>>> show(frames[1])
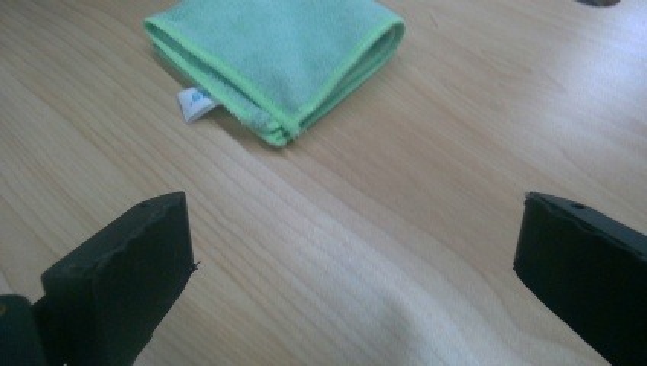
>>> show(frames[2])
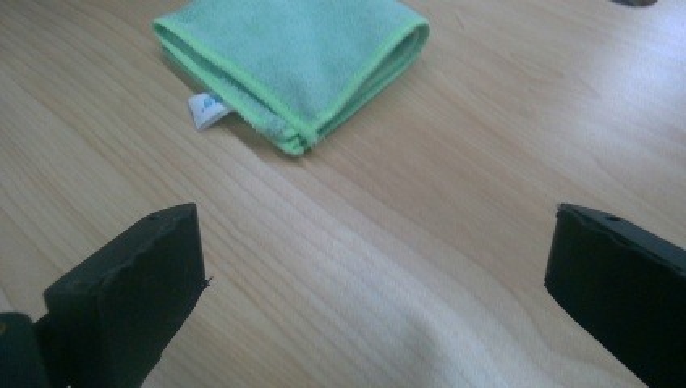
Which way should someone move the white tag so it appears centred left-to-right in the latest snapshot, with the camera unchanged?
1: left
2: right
2
